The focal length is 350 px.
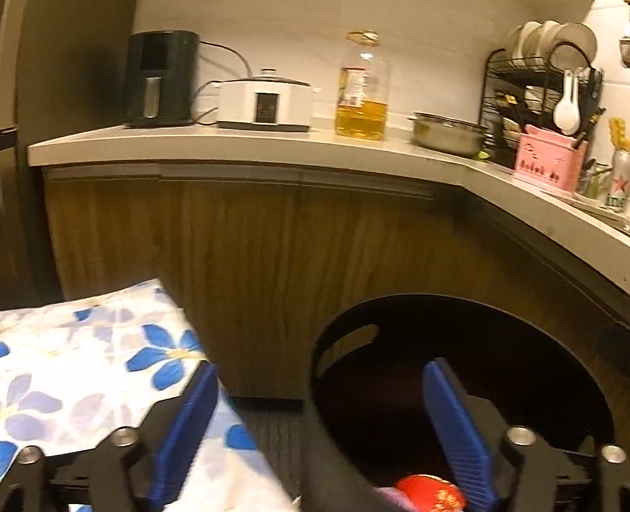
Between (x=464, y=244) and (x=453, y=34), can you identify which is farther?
(x=453, y=34)

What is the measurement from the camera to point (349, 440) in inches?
12.29

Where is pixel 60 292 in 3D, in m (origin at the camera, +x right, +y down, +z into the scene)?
(-0.685, 0.084, 0.759)

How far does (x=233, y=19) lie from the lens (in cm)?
99.1

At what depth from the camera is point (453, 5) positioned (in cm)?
101.1

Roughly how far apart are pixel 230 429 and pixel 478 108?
1.37 meters

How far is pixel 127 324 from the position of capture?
1.129ft

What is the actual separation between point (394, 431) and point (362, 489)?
23.3 centimetres

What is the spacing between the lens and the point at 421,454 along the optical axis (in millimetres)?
336

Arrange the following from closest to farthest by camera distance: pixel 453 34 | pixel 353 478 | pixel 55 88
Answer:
pixel 353 478 → pixel 55 88 → pixel 453 34

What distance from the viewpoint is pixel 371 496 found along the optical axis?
12.3 centimetres

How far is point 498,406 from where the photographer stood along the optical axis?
0.934 feet

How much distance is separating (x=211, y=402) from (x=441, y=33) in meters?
1.40

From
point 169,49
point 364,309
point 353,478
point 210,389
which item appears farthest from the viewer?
point 169,49

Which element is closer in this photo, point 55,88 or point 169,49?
point 55,88

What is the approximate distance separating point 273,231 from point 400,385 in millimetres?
484

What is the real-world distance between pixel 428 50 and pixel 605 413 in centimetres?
128.5

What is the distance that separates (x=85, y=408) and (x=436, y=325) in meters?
0.31

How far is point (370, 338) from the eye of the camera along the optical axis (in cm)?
30.4

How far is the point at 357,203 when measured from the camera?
72.8cm

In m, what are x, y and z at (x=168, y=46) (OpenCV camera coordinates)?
(-0.423, -0.613, 0.825)

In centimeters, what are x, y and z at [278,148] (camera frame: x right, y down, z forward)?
(-7.1, -20.8, 65.2)

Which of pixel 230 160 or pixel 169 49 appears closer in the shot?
pixel 230 160
